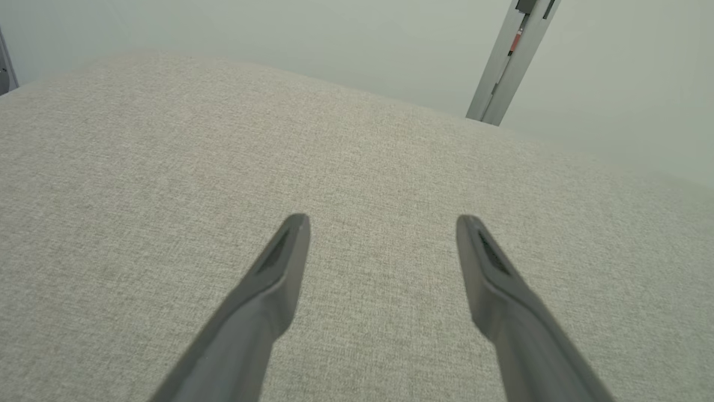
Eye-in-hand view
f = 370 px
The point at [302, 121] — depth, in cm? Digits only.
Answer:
33.8
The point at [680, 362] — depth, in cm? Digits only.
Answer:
20.5
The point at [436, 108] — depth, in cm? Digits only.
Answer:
73.5
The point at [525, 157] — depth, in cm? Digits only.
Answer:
37.4
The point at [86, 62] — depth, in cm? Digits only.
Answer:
38.3
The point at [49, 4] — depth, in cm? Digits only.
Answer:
68.7
